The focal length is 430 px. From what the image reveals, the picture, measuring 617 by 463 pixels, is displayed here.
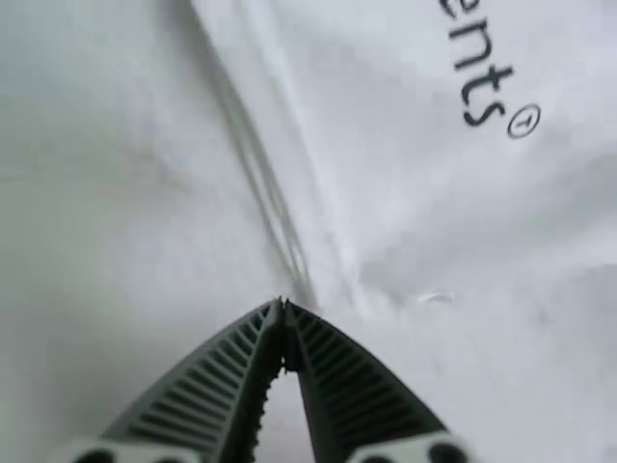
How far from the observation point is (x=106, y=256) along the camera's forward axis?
0.587 ft

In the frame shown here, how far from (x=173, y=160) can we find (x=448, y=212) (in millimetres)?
106

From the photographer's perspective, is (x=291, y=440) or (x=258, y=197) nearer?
(x=258, y=197)

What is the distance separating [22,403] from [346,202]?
7.35 inches

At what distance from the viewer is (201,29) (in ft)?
0.469

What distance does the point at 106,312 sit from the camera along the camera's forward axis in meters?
0.190

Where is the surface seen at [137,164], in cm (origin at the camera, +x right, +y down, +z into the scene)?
(-6.4, -2.5, 16.3)

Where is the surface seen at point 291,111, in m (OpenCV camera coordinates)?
(-0.006, -0.042, 0.154)

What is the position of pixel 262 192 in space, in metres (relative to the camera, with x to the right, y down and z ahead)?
(-0.018, -0.015, 0.167)

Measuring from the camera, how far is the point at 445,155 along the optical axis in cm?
15.9

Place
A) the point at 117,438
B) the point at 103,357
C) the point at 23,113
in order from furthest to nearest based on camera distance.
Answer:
the point at 103,357, the point at 23,113, the point at 117,438

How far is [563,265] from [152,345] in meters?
0.178

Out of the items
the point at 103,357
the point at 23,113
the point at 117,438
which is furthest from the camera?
the point at 103,357

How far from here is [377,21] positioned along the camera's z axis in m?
0.141

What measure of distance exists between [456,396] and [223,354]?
5.61 inches

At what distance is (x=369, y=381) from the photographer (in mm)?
96

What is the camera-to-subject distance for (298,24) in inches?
5.59

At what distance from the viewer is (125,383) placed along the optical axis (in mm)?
205

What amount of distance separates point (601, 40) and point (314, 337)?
134 mm

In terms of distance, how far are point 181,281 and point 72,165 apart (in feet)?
0.199

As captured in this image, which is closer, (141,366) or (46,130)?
(46,130)

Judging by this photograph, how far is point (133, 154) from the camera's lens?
161 millimetres

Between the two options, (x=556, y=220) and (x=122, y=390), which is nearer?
(x=556, y=220)
